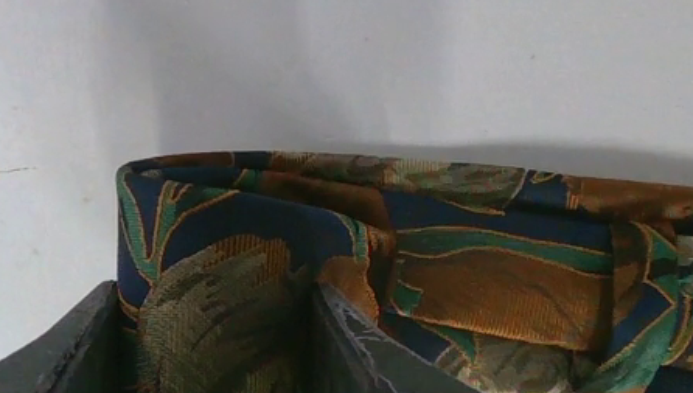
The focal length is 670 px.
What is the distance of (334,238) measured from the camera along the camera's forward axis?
0.449 ft

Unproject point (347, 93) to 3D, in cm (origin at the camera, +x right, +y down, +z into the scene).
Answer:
(-0.1, -2.8, 18.7)

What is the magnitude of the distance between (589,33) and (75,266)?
15.7 cm

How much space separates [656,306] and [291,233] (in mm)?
96

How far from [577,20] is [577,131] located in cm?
2.8

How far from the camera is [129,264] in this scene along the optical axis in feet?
0.405

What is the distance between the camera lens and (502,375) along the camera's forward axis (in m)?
0.179

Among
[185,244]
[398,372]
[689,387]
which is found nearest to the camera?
[398,372]

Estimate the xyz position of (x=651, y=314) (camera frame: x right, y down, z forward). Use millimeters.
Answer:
(71, 28, 172)

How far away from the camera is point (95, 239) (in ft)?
0.641

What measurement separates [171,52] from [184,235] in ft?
0.289

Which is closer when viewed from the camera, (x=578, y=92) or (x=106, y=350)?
(x=106, y=350)

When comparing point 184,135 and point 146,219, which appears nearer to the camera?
point 146,219

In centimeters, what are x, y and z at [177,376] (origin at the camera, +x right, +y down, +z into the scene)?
(-3.1, 3.3, 11.8)

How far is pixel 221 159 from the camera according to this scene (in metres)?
0.180

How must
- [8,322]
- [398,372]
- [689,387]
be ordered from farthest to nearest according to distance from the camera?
1. [8,322]
2. [689,387]
3. [398,372]

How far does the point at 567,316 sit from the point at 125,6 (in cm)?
14.6

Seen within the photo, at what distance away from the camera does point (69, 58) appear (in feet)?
0.628

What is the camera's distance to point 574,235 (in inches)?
6.91

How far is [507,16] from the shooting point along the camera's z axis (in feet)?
0.600

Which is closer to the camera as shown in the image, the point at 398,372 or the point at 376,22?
the point at 398,372

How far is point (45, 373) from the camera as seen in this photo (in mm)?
85
